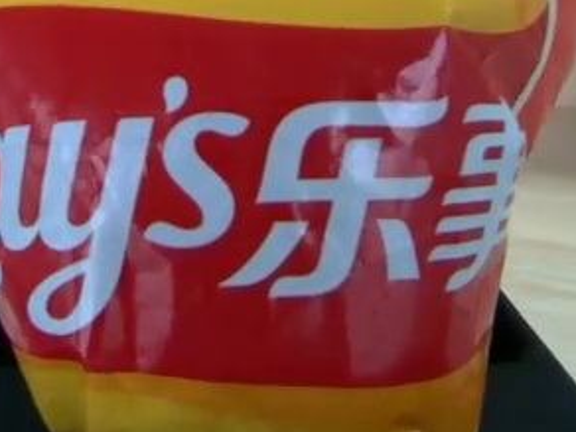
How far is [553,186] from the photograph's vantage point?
1.499 ft

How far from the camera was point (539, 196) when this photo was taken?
0.447 meters

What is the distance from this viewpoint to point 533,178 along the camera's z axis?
1.521 ft

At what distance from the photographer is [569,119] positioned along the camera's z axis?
54.7 cm
